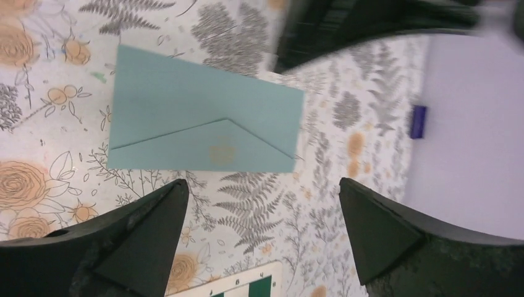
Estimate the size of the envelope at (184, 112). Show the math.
Actual span ≈ 21.8 cm
Edge pixels: (113, 106), (299, 124)
Apparent span = √((299 - 113)² + (124 - 106)²) = 187 px
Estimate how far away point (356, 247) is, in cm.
12.3
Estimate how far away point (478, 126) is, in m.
0.447
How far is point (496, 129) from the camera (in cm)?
42.7
